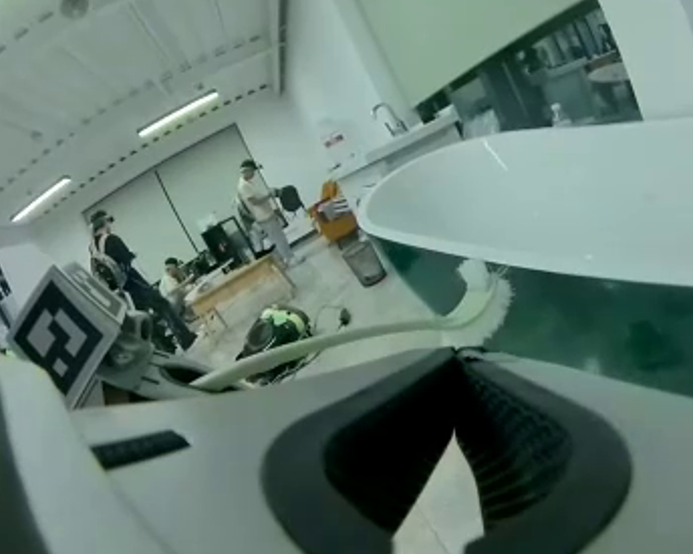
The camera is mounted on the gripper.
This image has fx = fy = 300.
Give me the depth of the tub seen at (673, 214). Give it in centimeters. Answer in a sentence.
Relative to the camera, the tub seen at (673, 214) sits at a depth of 46.6 centimeters.
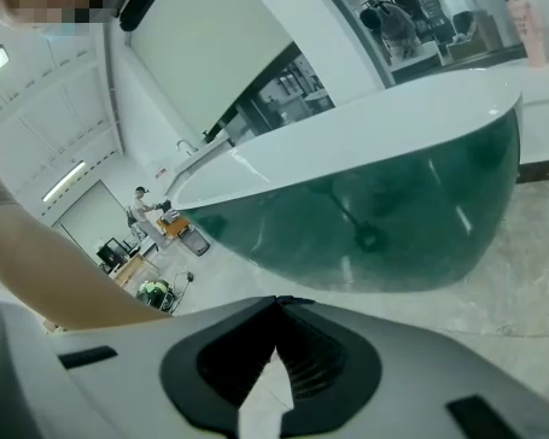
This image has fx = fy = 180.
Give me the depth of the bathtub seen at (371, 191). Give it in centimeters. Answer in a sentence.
Relative to the camera, the bathtub seen at (371, 191) sits at a depth of 26.0 centimeters.
